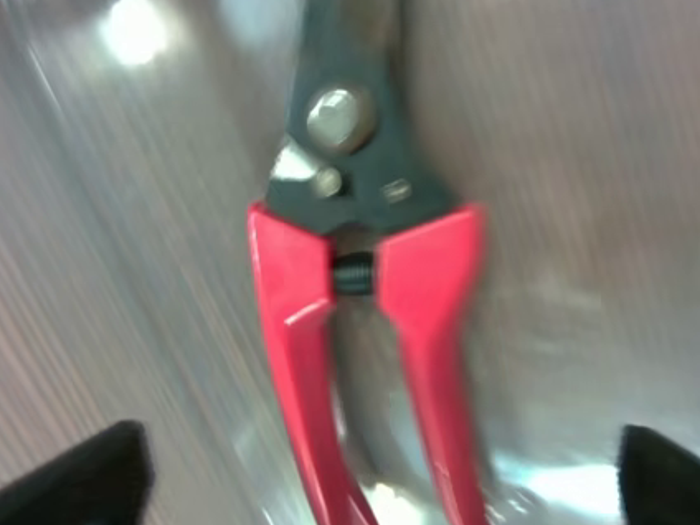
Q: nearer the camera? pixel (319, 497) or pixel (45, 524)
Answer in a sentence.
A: Weighing pixel (319, 497) against pixel (45, 524) for camera distance, the nearer is pixel (45, 524).
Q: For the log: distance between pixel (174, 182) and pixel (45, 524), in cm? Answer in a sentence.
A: distance from pixel (174, 182) to pixel (45, 524) is roughly 9 centimeters
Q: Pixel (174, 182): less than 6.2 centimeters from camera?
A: no
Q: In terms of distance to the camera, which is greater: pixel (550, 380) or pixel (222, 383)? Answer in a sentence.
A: Of pixel (550, 380) and pixel (222, 383), the camera is farther from pixel (222, 383).
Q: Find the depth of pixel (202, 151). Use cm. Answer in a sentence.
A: Pixel (202, 151) sits 14 centimeters from the camera.
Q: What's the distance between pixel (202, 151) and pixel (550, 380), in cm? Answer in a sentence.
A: Measured in 3D, the distance from pixel (202, 151) to pixel (550, 380) is 10 centimeters.
